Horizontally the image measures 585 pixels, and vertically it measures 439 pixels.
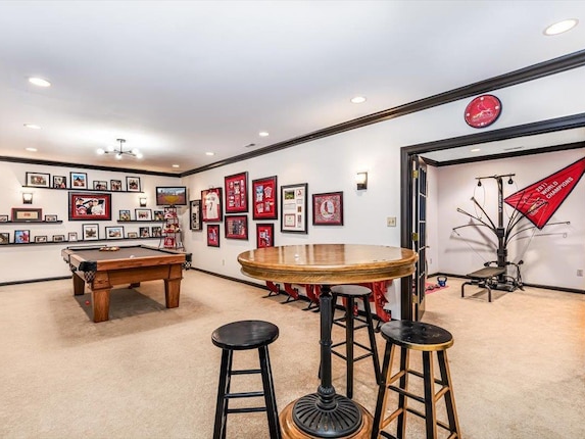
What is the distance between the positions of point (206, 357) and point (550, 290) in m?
5.75

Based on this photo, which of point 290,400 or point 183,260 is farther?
point 183,260

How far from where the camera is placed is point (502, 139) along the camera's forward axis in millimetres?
2838

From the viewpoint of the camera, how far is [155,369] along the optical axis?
2.64 meters

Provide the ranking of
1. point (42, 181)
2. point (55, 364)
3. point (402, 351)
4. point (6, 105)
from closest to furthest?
point (402, 351), point (55, 364), point (6, 105), point (42, 181)

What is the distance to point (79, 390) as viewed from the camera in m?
2.32

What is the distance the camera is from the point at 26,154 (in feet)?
19.3

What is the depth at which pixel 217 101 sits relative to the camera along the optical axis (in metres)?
3.38

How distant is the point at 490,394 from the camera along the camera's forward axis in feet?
7.21

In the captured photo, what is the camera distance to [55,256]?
652cm

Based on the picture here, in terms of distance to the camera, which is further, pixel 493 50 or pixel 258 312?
pixel 258 312

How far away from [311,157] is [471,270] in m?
4.29

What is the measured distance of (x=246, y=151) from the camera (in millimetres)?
5747

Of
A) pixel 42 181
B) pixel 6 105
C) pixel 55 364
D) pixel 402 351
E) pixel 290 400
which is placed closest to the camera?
pixel 402 351

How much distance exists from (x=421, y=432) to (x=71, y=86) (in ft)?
12.8

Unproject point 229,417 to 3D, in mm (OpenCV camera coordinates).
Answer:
(-400, 1246, 1989)

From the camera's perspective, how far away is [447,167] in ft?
22.3

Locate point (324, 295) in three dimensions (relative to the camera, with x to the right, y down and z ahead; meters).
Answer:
(0.18, 0.43, 1.80)

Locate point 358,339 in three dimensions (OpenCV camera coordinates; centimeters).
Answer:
(69, 124, 325)

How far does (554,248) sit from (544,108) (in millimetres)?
3985

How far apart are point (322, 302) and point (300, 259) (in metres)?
0.35

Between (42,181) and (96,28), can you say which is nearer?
(96,28)

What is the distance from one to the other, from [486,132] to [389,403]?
244 cm
